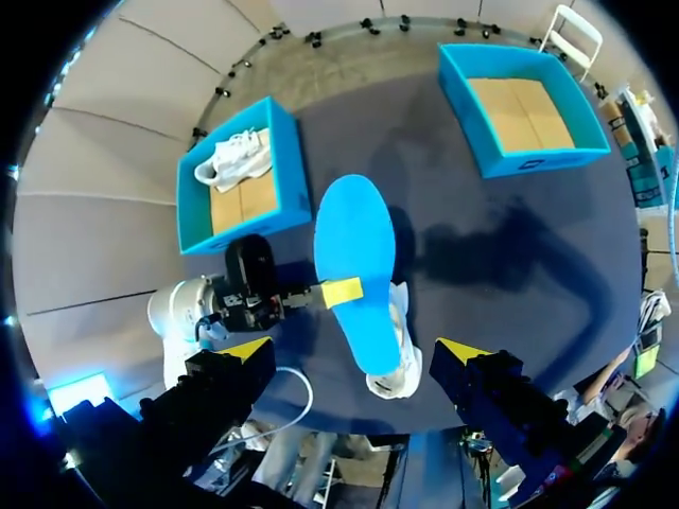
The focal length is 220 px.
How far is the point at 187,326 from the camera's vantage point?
0.771 feet

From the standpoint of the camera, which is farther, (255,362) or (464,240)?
(464,240)

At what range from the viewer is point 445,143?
0.43m

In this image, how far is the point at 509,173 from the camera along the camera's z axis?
0.38 m

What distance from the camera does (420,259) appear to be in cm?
46.8

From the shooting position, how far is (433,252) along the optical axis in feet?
1.51

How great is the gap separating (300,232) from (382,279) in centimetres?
35.5

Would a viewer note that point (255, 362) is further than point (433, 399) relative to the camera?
No

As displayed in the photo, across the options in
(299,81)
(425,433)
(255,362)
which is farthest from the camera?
(299,81)

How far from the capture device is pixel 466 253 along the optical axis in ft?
1.45

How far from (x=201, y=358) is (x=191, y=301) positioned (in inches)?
8.95

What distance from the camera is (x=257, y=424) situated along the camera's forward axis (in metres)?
1.66

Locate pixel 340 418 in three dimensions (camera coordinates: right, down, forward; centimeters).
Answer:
(-4.5, 47.3, 54.8)

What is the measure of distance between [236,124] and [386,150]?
15.38 inches

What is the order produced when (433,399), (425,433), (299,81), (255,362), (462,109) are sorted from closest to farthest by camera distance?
(255,362) → (462,109) → (433,399) → (425,433) → (299,81)

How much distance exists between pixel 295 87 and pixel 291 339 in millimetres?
1827

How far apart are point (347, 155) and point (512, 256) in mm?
452

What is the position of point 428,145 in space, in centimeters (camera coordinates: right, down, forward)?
(16.8, -26.4, 44.4)

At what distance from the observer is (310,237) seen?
529 millimetres

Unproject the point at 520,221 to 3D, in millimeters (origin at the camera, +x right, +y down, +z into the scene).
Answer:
(375, -90, 400)

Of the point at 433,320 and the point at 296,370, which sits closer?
the point at 433,320

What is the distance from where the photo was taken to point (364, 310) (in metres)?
0.24

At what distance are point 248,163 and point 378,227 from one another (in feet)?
1.49
